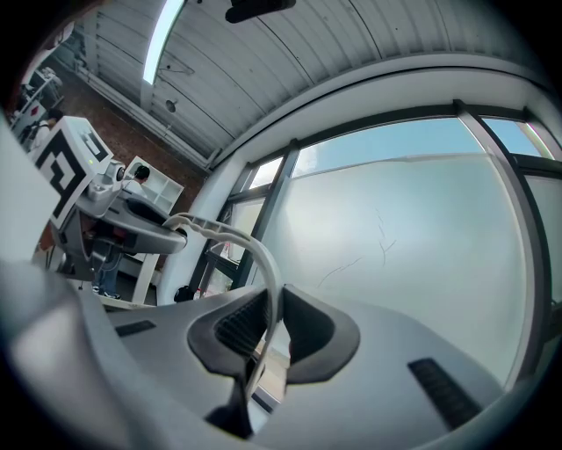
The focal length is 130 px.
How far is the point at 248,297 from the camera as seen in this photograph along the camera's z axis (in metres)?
0.080

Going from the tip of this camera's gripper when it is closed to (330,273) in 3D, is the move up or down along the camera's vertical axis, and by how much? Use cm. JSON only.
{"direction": "down", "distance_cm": 21.2}

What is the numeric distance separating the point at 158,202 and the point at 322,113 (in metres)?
2.528

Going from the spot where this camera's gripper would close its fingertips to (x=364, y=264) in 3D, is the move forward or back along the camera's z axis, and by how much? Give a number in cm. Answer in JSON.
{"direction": "forward", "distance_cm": 43.5}

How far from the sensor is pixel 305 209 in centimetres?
93.3

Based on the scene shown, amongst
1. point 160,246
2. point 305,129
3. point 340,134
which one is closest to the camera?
point 160,246

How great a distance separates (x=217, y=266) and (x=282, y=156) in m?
1.466

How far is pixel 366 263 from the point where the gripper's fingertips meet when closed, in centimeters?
61.1

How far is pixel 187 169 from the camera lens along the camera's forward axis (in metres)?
2.172

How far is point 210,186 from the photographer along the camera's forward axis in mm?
1762

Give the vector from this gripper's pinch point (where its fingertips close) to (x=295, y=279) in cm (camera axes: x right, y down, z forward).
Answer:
(9.3, 28.5, 61.9)

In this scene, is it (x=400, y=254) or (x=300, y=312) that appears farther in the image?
(x=400, y=254)

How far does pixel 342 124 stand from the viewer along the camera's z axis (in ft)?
3.454

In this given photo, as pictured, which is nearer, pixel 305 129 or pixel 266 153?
pixel 305 129

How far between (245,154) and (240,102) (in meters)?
0.723

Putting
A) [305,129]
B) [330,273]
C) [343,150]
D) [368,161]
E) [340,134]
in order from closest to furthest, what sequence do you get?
[330,273]
[368,161]
[343,150]
[340,134]
[305,129]

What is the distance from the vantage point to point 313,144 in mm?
1285

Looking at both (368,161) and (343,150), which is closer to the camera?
(368,161)

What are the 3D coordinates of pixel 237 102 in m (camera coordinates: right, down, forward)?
(-0.555, -1.537, 1.327)

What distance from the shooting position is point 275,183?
114.6cm

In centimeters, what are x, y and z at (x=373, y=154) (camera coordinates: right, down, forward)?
(66.0, -47.6, 76.9)

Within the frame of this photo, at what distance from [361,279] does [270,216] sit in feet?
2.538

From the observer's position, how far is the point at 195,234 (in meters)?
1.434

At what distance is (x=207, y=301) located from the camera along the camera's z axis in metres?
0.067

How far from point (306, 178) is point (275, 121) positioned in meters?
0.870

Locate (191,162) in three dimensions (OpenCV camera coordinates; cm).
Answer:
(-176.0, -117.6, 222.1)

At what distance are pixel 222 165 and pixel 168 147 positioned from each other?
48.57 inches
